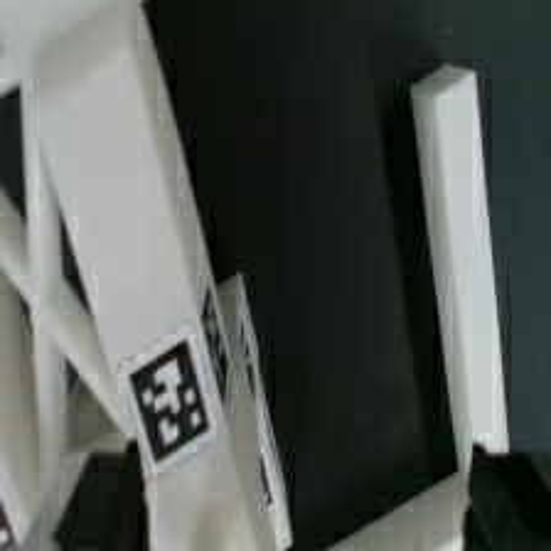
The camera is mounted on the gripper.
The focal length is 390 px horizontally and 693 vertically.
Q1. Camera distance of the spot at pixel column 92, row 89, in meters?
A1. 0.111 m

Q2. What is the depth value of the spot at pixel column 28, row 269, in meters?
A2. 0.126 m

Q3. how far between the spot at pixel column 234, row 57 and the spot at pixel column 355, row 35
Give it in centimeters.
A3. 6.4 cm

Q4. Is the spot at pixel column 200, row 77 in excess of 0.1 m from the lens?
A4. yes

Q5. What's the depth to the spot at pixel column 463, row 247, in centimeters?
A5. 20.1 cm

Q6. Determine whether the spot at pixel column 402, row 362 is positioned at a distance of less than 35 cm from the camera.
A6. yes

